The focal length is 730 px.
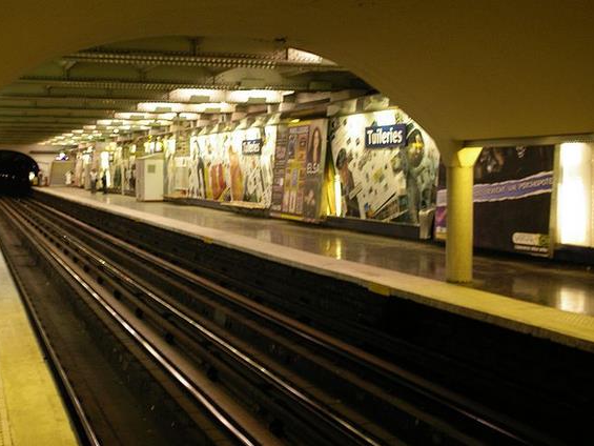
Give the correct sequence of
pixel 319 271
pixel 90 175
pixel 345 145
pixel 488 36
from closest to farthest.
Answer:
pixel 488 36 < pixel 319 271 < pixel 345 145 < pixel 90 175

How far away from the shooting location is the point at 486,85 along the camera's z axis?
7850mm

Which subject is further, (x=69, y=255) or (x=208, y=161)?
(x=208, y=161)

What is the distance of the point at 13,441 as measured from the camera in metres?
4.93

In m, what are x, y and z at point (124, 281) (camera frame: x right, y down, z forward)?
(-3.51, 1.19, 14.84)

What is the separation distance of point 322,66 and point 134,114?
14.8 meters

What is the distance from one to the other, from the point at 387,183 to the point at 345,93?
9.15 ft

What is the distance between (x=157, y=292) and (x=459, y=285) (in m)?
6.29

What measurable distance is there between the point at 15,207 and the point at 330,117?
1129 inches

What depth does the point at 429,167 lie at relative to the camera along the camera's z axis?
47.3 ft

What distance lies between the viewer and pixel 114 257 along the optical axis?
19.2 meters

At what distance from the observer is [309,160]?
1906 cm

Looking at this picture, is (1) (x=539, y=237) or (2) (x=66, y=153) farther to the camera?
(2) (x=66, y=153)

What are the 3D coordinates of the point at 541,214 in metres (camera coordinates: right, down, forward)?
(3.74, -0.14, 11.28)

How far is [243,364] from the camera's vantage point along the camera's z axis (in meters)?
8.79

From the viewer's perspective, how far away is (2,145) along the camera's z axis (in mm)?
53360

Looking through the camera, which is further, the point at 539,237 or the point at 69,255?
the point at 69,255

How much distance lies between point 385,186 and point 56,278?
25.1 feet

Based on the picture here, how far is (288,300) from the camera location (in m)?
11.9

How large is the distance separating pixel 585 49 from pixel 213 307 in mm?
7619

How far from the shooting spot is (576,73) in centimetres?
668

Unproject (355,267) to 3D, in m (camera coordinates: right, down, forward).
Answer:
(0.87, 0.66, 10.81)

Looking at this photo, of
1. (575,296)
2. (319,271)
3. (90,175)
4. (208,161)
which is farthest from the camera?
(90,175)
